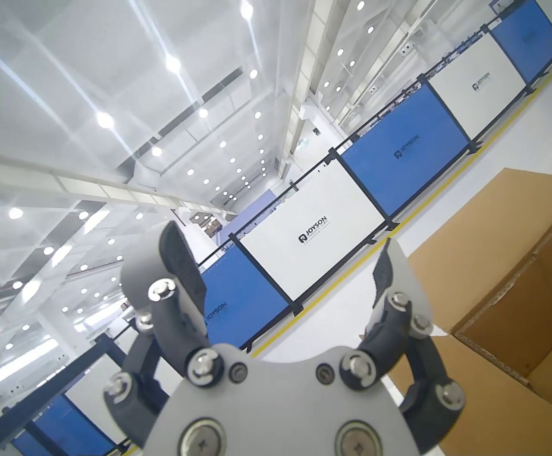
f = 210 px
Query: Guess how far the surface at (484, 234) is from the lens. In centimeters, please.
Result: About 29.3 cm
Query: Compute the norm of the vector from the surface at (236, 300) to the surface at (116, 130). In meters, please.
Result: About 8.106 m
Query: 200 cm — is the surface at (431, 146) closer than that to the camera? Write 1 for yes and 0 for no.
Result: 0
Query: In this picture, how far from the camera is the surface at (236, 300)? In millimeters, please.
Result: About 2355 mm
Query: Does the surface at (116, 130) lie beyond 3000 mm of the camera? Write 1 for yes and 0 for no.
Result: 1
